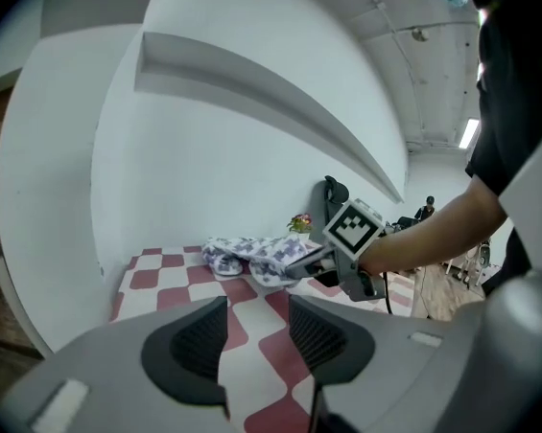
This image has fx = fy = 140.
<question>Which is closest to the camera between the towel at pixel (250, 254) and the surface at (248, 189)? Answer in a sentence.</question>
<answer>The towel at pixel (250, 254) is closer.</answer>
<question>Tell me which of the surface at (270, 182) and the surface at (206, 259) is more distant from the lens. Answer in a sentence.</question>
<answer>The surface at (270, 182) is the farther one.</answer>
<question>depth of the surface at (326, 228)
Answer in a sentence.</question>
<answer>That's 20.6 cm.</answer>
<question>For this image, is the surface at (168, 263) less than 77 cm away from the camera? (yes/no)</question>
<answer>Yes.</answer>
